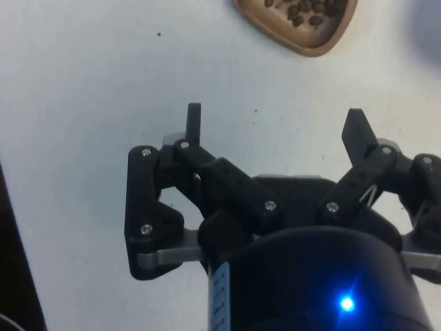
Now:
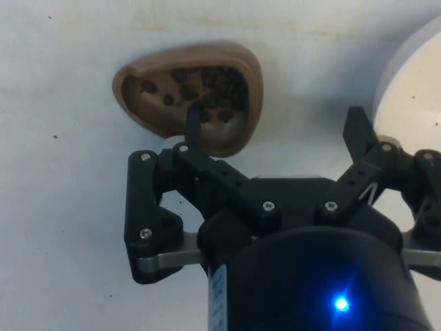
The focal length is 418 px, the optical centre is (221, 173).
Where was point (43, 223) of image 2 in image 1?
[127, 123]
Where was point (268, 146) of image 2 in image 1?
[346, 57]
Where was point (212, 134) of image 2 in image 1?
[302, 37]
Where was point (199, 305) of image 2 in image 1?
hidden
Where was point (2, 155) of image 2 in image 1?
[106, 49]
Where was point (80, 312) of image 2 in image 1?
hidden
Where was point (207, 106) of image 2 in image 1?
[302, 10]
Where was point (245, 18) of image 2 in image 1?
out of view
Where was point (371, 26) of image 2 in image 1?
out of view
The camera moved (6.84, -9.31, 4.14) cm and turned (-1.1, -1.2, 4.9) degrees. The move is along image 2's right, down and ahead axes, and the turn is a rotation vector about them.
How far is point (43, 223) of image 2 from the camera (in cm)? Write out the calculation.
Match in image 1: (127, 123)
Lens distortion: small
Without the rotation = (127, 123) rotated by (1.1, 1.2, -4.9) degrees = (132, 123)
Shift in y = 123 − 223 = -100 px
Pixels from centre = 123 − 173 = -50 px
Depth = (focal length × move down − pixels from centre × move ahead) ÷ shift = (418 × (-9.31) − (-50) × 4.14) ÷ (-100) = (-3891.58 − (-207)) ÷ (-100) = -3684.58 ÷ (-100) = 36.8 cm
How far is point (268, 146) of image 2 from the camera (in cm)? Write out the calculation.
Match in image 1: (346, 57)
Lens distortion: small
Without the rotation = (346, 57) rotated by (1.1, 1.2, -4.9) degrees = (345, 37)
Shift in y = 37 − 146 = -109 px
Pixels from centre = 37 − 173 = -136 px
Depth = (focal length × move down − pixels from centre × move ahead) ÷ shift = (418 × (-9.31) − (-136) × 4.14) ÷ (-109) = (-3891.58 − (-563.04)) ÷ (-109) = -3328.54 ÷ (-109) = 30.5 cm
